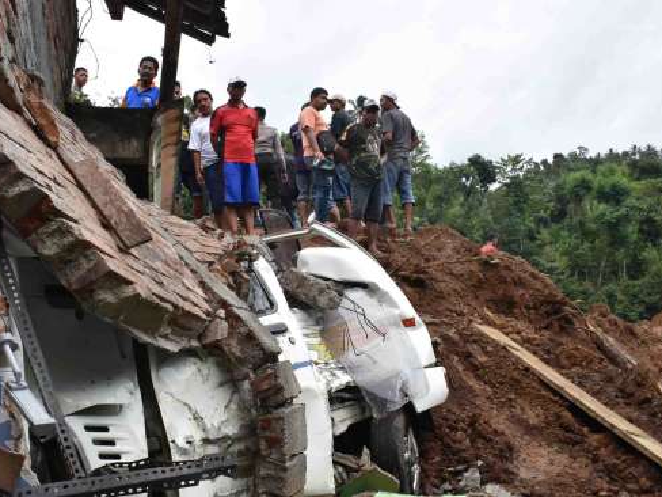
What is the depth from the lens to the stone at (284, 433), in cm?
430.1
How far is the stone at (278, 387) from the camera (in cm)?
432.8
